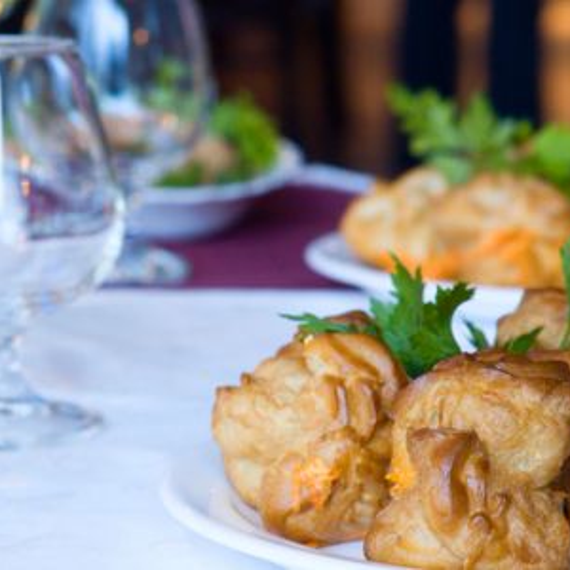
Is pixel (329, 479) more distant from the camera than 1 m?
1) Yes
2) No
2

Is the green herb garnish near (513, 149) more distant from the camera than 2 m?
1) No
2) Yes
1

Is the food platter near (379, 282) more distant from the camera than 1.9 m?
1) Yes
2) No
2

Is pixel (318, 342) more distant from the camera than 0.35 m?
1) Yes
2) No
1

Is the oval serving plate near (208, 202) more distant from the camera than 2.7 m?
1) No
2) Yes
1

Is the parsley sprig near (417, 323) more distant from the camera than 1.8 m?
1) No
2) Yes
1

